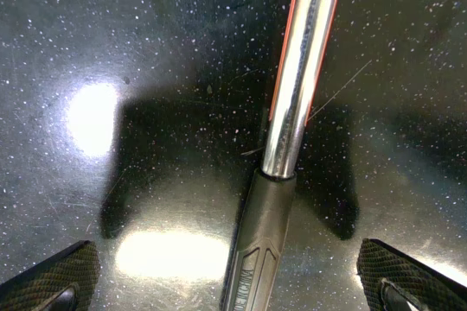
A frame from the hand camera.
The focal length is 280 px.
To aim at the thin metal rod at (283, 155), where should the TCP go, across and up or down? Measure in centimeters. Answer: right 1.6 centimeters, up 3.6 centimeters
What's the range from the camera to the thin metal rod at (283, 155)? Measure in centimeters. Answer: about 8.3 centimeters
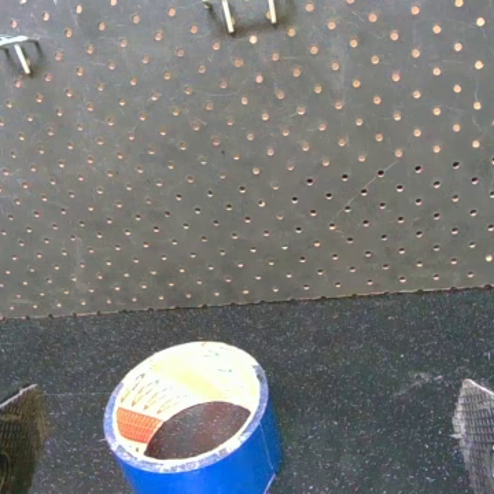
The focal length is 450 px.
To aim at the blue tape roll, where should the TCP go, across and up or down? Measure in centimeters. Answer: left 0.8 centimeters, down 11.9 centimeters
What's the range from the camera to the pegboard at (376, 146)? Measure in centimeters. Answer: about 31.3 centimeters
